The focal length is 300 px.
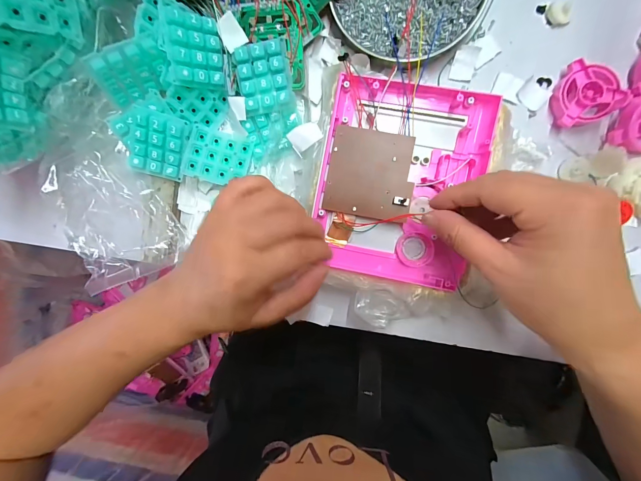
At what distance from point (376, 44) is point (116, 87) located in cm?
23.2

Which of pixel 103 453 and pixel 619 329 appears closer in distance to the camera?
pixel 619 329

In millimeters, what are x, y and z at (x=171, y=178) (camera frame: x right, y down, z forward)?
(-145, -60, 288)

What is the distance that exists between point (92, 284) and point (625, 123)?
506 mm

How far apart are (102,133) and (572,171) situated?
1.442ft

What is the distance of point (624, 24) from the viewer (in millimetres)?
264

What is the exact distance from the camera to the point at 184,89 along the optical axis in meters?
0.27

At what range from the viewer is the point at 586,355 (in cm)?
16.0

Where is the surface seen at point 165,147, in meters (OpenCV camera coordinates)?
(-0.144, -0.086, 0.274)

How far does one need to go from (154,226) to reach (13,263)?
2.479 ft

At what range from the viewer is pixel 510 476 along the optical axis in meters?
0.72

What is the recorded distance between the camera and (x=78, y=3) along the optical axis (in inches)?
9.01

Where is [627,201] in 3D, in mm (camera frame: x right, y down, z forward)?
(275, -35, 264)

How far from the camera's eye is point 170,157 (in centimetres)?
27.7

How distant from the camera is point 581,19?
26.5 centimetres

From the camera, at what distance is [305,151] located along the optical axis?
266 mm

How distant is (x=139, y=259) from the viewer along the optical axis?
0.985 feet

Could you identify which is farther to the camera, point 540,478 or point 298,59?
point 540,478

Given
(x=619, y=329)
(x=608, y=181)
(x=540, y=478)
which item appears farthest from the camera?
(x=540, y=478)

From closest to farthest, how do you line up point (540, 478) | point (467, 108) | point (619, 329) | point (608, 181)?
1. point (619, 329)
2. point (467, 108)
3. point (608, 181)
4. point (540, 478)

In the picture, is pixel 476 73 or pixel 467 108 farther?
pixel 476 73

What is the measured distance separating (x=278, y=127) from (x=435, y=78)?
0.16m

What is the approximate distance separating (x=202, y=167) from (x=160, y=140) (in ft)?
0.14
